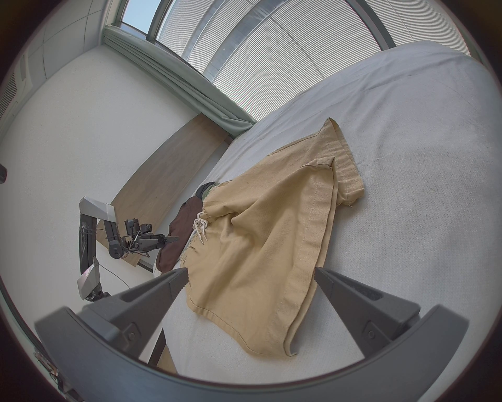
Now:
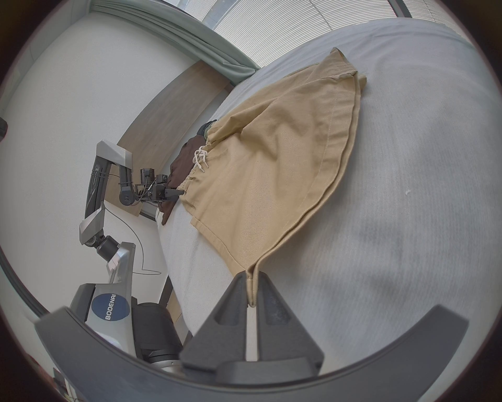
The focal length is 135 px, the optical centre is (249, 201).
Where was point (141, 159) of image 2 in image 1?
[142, 210]
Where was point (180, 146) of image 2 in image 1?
[179, 202]
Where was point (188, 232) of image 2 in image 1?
[184, 314]
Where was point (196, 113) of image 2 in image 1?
[196, 166]
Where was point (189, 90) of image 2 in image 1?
[191, 144]
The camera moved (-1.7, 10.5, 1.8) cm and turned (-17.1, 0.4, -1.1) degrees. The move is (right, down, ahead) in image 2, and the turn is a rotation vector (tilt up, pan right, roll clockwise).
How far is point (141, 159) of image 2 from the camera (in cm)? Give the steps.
Match in image 1: (142, 210)
Lens distortion: too large to triangulate
Estimated depth ≈ 78.0 cm
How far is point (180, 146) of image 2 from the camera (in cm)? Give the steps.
Match in image 1: (179, 202)
Lens distortion: too large to triangulate
Estimated depth ≈ 93.5 cm
